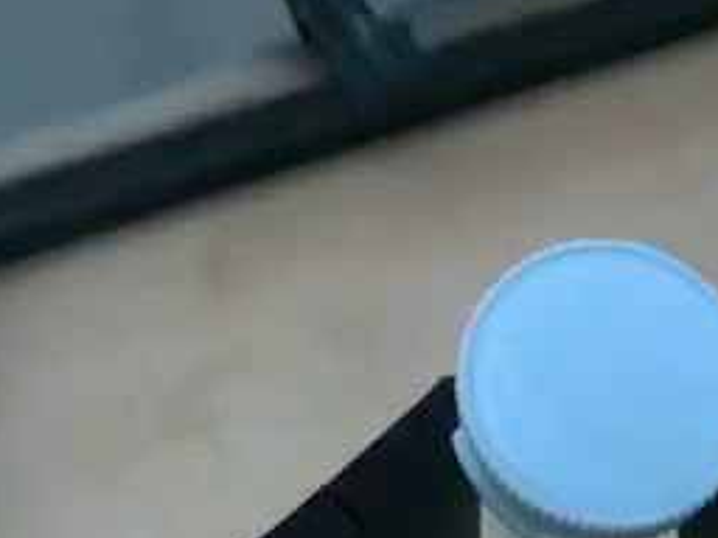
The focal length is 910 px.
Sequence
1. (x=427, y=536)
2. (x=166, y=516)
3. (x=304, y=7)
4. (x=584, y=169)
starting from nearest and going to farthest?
(x=427, y=536)
(x=166, y=516)
(x=584, y=169)
(x=304, y=7)

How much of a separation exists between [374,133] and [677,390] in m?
0.204

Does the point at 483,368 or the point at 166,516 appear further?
the point at 166,516

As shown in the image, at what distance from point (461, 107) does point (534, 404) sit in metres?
0.205

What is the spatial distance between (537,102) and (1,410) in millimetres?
171

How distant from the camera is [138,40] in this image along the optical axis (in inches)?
58.07

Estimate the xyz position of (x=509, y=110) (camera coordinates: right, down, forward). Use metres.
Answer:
(0.045, -0.047, 0.267)

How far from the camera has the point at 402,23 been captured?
0.270 meters

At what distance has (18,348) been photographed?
0.264 m

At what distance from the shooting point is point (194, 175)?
270mm

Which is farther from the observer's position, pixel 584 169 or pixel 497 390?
pixel 584 169

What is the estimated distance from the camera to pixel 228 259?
0.863 feet

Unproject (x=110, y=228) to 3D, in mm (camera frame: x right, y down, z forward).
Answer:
(-71, -12, 278)

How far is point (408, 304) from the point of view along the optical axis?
24.3 centimetres

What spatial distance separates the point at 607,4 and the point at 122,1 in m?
1.388

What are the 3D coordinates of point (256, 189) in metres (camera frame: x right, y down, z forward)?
(-0.029, -0.024, 0.274)

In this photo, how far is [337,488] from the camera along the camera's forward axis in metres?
0.077

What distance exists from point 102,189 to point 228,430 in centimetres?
8.3

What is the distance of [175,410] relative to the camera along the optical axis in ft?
0.798

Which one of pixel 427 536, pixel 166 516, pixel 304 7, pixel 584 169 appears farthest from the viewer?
pixel 304 7

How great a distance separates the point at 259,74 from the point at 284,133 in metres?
0.026

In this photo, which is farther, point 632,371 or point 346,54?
point 346,54

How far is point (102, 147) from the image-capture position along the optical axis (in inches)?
11.00
